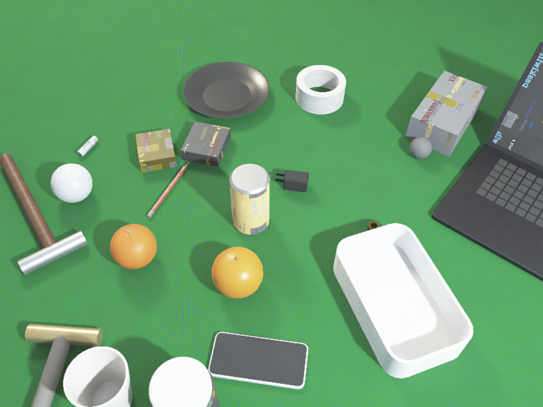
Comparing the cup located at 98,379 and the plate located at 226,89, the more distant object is the plate.
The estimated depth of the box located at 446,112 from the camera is 1059 mm.
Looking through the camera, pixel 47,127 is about 1111 mm away.
